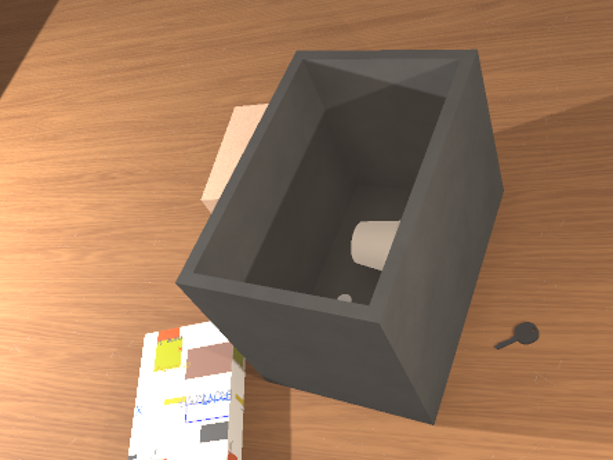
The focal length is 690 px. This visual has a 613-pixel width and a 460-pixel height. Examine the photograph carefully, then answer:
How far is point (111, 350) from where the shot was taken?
2.932ft

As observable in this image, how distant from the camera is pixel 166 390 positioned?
0.79 m

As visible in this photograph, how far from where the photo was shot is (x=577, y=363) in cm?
68.2

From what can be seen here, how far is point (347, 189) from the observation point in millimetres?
885

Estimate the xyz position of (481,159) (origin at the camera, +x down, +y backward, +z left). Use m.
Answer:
(-0.073, -0.725, -0.182)

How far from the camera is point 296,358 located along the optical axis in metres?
0.68

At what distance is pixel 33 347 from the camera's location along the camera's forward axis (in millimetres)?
943

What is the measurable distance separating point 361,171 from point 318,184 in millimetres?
93

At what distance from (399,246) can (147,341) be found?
40.2cm

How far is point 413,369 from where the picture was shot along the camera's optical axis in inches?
24.19

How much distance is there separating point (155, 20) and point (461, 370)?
37.06 inches

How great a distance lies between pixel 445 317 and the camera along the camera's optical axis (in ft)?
2.23

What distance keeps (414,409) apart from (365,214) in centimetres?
28.4

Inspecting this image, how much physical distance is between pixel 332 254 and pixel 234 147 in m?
0.21

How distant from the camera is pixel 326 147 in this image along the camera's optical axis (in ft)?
2.70

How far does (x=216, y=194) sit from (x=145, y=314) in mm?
184

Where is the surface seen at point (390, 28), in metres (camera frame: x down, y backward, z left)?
(-0.312, -1.081, -0.129)

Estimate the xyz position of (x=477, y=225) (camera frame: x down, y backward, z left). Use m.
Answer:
(-0.004, -0.743, -0.183)
